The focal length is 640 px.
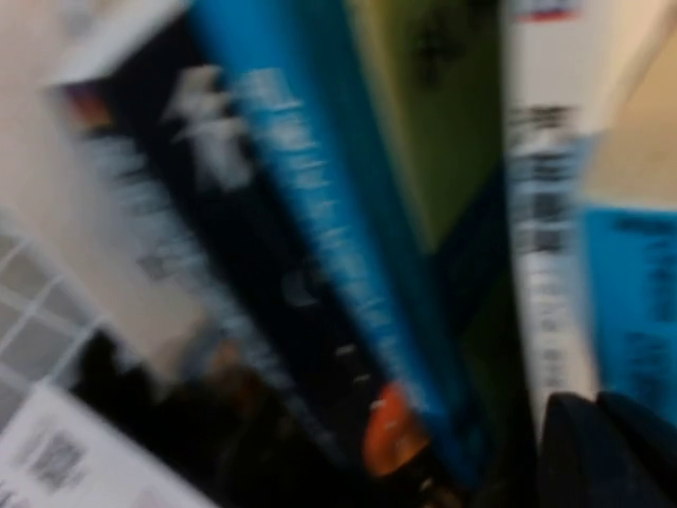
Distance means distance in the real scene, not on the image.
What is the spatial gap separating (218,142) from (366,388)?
0.360ft

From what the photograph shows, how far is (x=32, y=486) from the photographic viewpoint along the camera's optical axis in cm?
29.3

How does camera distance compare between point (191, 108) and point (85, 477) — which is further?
point (85, 477)

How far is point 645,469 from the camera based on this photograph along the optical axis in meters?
0.090

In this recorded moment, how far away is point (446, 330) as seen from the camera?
20.4 centimetres

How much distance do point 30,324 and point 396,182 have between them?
0.335m

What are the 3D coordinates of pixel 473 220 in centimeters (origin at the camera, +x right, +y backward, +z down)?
(4.2, -19.5, -1.4)

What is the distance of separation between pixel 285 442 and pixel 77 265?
3.82 inches

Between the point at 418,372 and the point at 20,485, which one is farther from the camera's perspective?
the point at 20,485

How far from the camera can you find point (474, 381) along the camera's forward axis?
233mm

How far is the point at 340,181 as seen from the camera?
0.142 m

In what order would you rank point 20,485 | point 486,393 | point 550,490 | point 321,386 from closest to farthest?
point 550,490 → point 321,386 → point 486,393 → point 20,485

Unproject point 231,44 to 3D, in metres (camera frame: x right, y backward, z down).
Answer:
(-0.019, -0.119, -0.041)

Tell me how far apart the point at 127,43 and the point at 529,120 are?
7.5 centimetres

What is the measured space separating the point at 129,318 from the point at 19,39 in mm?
111

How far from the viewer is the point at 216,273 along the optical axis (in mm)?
156

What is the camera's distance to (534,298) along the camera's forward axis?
0.470ft

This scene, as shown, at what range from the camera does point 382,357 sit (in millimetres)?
205

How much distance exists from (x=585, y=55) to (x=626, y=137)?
0.063 feet

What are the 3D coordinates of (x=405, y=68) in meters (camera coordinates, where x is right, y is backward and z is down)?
(0.016, -0.145, -0.045)

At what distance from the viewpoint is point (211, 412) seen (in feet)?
0.950

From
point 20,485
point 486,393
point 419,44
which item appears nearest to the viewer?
point 419,44

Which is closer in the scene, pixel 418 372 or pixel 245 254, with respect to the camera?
pixel 245 254
